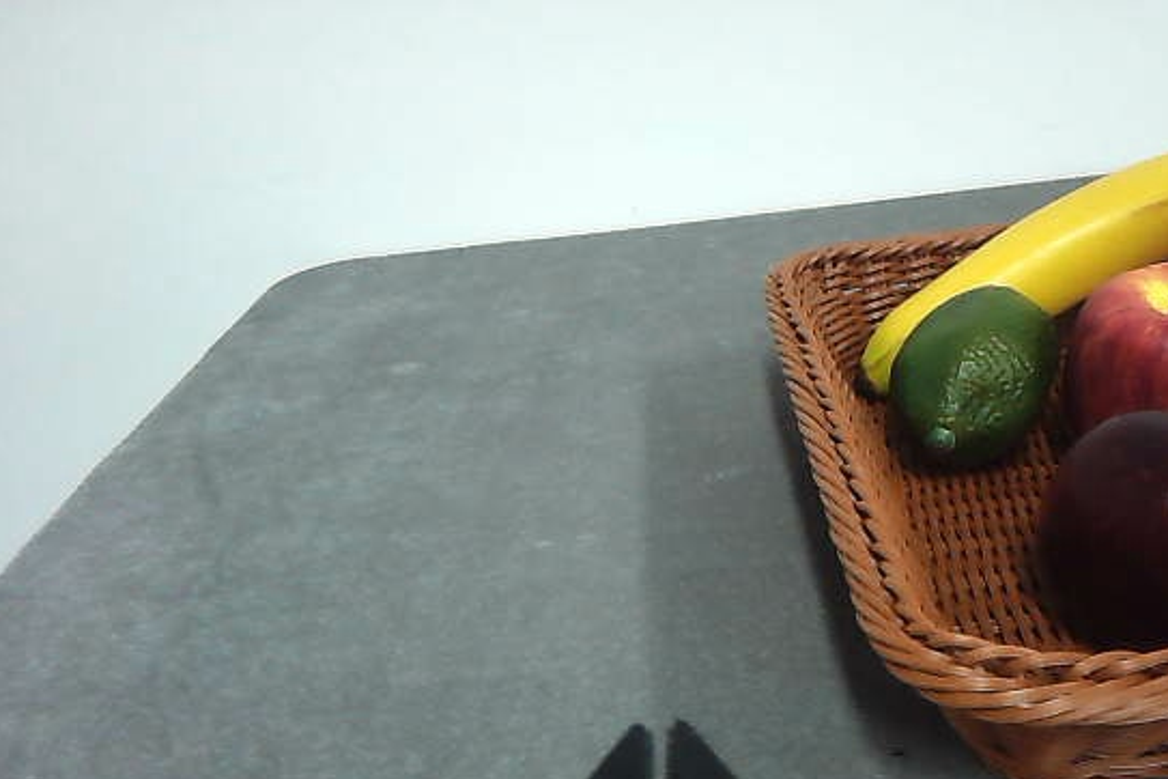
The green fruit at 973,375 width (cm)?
~5.3 cm.
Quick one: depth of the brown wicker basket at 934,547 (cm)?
~33.1 cm.
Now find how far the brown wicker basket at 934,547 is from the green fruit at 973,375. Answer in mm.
~61 mm.
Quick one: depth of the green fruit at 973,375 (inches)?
~13.3 in.
